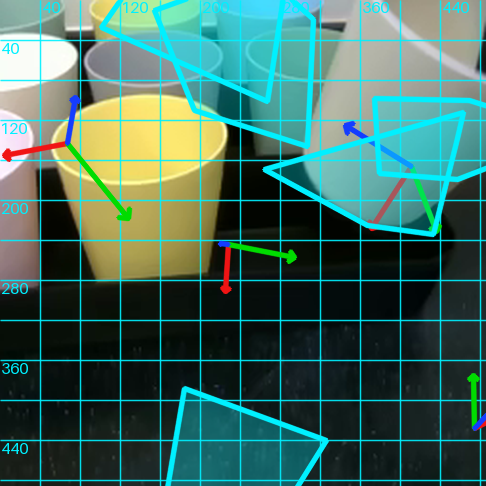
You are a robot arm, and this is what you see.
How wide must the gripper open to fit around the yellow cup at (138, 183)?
6.3 cm.
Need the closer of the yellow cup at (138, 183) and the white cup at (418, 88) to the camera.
The white cup.
